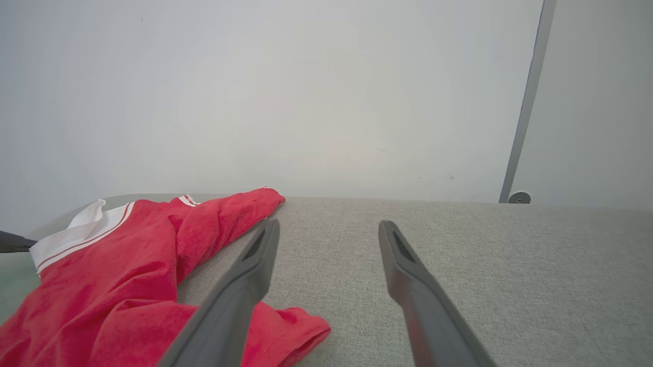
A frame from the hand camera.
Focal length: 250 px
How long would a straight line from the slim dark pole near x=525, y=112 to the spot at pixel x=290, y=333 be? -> 53.7 centimetres
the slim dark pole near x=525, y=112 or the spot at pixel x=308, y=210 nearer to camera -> the spot at pixel x=308, y=210
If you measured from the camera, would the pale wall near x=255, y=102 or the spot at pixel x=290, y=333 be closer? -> the spot at pixel x=290, y=333
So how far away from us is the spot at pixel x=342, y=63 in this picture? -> 47.3 centimetres
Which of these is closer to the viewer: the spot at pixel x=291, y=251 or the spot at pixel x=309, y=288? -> the spot at pixel x=309, y=288
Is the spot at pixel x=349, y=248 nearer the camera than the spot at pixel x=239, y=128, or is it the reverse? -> the spot at pixel x=349, y=248
